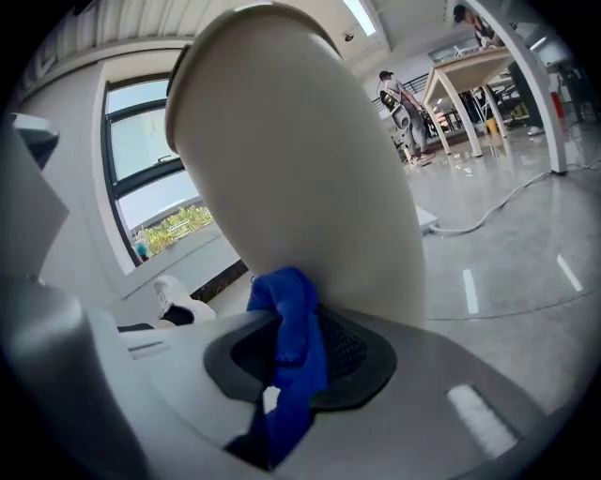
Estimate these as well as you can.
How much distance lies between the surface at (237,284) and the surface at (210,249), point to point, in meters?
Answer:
0.257 m
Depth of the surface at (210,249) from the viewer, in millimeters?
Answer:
747 mm
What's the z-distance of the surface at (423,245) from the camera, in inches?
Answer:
11.4 in
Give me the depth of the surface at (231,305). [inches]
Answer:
21.3 in
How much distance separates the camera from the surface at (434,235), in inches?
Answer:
11.4 in
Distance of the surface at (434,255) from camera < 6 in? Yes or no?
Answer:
no
